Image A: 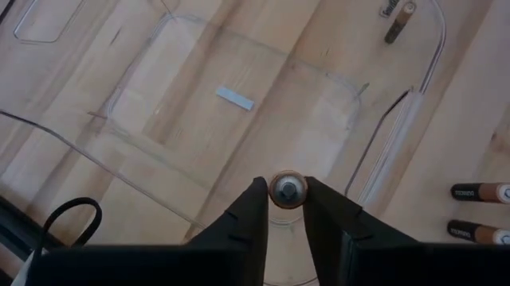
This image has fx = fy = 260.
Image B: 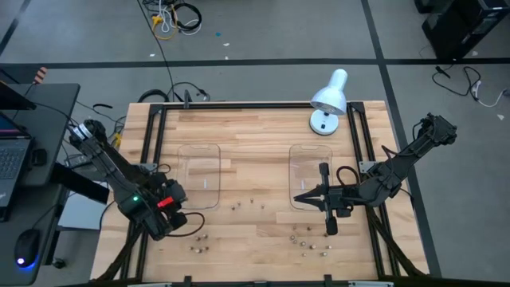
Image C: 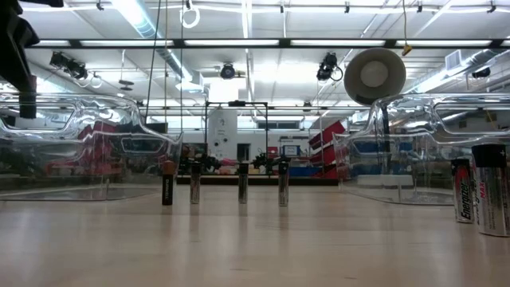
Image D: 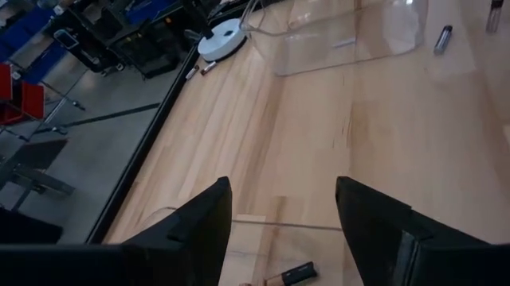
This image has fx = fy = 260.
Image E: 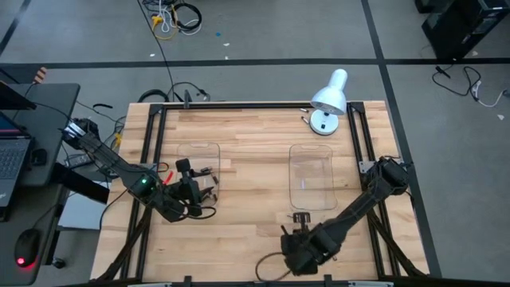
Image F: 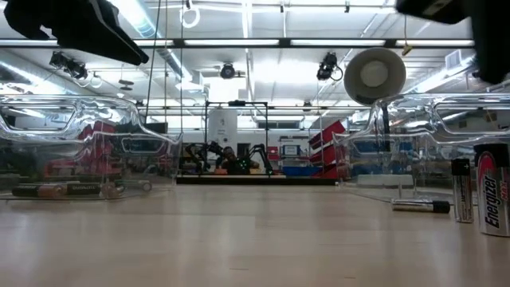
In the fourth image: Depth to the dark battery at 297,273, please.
246 millimetres

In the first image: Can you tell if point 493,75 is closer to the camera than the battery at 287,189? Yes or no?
No

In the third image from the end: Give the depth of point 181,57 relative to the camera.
2807 millimetres

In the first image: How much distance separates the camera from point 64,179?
262 millimetres

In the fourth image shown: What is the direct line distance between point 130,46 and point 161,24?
597 millimetres

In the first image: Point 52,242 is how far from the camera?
243 millimetres

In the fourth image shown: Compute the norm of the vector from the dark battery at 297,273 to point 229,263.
88 millimetres

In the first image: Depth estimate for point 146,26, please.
278 millimetres

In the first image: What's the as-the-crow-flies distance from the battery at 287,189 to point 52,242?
266 millimetres

